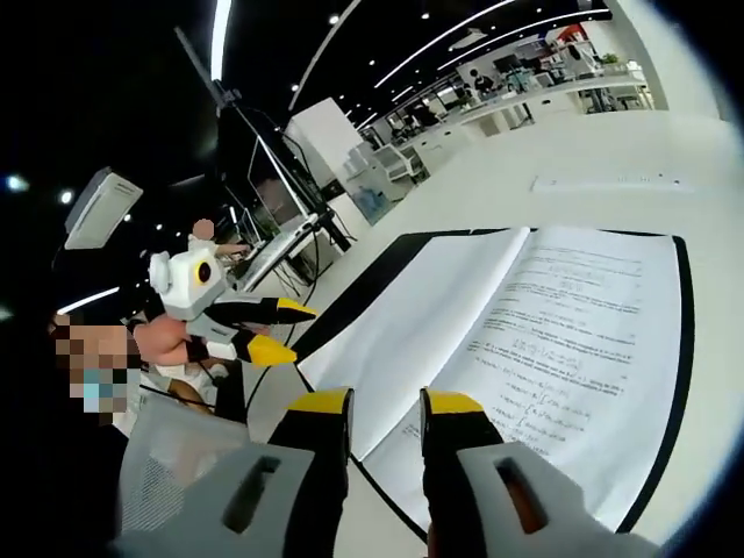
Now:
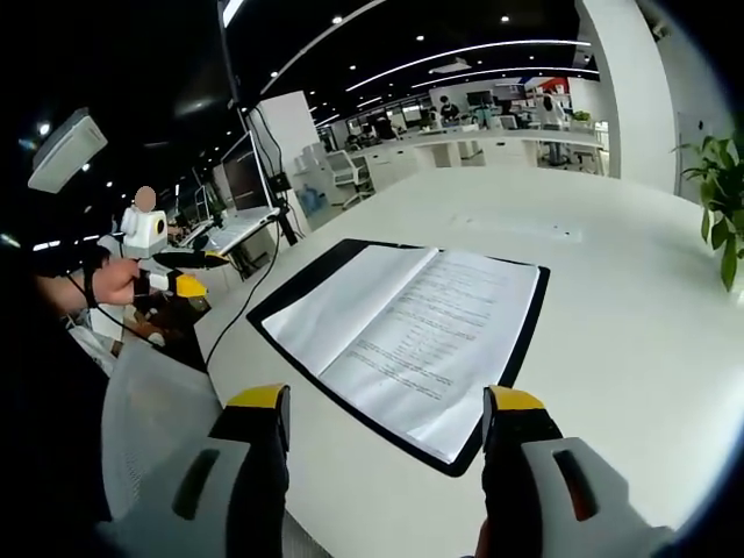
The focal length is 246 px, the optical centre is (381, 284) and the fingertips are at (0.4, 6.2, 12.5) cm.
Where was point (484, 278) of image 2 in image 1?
[608, 267]
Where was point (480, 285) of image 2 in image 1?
[607, 280]
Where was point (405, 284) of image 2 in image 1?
[495, 289]
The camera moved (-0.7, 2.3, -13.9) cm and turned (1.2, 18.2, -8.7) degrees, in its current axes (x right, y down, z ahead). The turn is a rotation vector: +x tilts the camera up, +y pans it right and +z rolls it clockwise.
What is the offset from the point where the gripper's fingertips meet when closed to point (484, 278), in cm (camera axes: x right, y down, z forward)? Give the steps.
In image 1: (608, 267)
Lens distortion: too large to triangulate
Depth by eye ≈ 33.8 cm
Right of the camera ≈ 15.0 cm
Down from the camera ≈ -0.9 cm
Offset = (right, down, depth) - fingertips = (15.0, -0.9, 33.8) - (0.4, 6.2, 12.5) = (14.6, -7.1, 21.3) cm
Is that point where the fingertips would close? no
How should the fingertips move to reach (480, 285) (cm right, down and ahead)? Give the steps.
In image 1: (607, 280)
Lens distortion: too large to triangulate
Depth by eye ≈ 32.8 cm
Right of the camera ≈ 14.0 cm
Down from the camera ≈ 0.2 cm
Offset = (right, down, depth) - fingertips = (14.0, 0.2, 32.8) - (0.4, 6.2, 12.5) = (13.6, -6.0, 20.3) cm
Is that point where the fingertips would close? no
